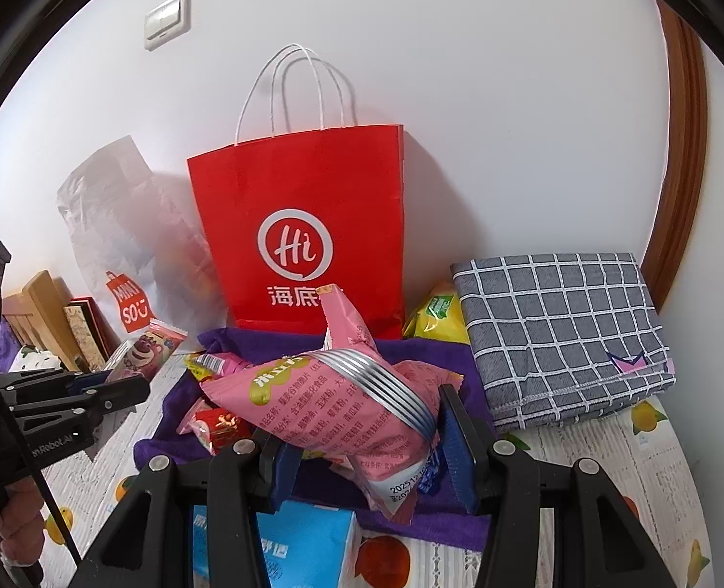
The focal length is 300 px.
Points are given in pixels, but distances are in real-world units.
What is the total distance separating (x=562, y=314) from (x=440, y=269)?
0.186 meters

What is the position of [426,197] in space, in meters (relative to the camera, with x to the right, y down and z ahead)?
(0.084, -0.127, 0.372)

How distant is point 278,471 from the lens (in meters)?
0.069

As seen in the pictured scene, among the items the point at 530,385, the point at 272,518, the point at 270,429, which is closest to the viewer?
the point at 270,429

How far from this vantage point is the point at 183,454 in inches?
9.27

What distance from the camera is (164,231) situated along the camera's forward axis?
318 mm

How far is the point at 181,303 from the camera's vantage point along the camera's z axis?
1.132 feet

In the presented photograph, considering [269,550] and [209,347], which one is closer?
[269,550]

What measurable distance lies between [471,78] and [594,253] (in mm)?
307

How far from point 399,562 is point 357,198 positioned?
1.063ft

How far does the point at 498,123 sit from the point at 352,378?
36.9 centimetres

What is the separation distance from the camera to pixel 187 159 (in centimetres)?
26.0

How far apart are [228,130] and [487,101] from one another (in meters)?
0.337

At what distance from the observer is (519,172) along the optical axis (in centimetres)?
33.3

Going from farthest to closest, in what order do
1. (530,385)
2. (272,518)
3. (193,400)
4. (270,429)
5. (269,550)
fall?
(193,400)
(530,385)
(272,518)
(269,550)
(270,429)

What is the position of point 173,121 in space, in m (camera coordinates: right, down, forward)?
(-0.280, -0.261, 0.322)

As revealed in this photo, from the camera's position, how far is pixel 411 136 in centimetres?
32.9

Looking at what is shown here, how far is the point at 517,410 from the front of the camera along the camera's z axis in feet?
0.823

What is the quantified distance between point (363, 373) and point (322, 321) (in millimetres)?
281

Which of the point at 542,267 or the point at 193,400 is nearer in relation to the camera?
the point at 193,400

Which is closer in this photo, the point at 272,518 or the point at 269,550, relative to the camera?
the point at 269,550

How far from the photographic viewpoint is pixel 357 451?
8.2 centimetres

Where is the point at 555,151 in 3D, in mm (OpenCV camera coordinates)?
(255, -198, 306)
